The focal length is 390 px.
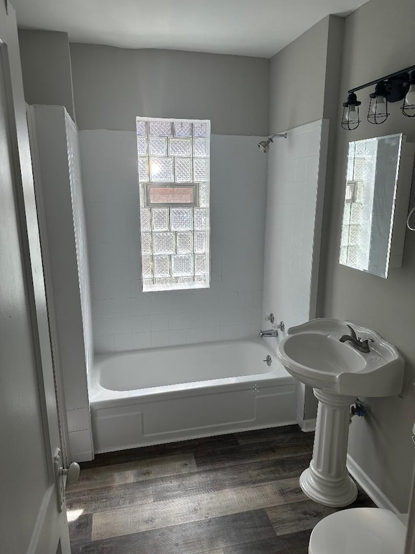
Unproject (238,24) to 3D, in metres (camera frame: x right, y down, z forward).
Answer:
(0.20, -1.63, 2.50)

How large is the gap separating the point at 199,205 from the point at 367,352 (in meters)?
1.90

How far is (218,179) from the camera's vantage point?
3328 millimetres

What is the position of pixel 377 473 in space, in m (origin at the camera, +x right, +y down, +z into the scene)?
(1.02, 1.18, 2.33)

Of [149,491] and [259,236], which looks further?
[259,236]

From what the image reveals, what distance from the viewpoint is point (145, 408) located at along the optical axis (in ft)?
9.14

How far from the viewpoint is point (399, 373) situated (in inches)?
80.0

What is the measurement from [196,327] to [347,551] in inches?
88.5

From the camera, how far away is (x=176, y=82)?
306 centimetres

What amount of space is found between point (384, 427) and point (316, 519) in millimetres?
654

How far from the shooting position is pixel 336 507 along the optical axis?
7.55ft

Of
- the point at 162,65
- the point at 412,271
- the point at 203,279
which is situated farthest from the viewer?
the point at 203,279

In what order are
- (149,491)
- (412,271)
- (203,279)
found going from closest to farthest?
(412,271), (149,491), (203,279)

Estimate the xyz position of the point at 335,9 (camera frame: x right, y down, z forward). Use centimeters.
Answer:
(75, -157, 227)

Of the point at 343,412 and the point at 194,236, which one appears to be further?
the point at 194,236

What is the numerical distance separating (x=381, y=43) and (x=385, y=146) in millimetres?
579

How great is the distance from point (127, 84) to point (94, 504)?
293 cm

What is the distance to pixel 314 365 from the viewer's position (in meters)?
2.43

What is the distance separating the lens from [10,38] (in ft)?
2.85

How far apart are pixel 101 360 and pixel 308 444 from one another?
178 centimetres

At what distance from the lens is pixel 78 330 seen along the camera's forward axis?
255 cm

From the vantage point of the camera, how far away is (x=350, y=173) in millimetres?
2352

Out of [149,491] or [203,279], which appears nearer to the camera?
[149,491]
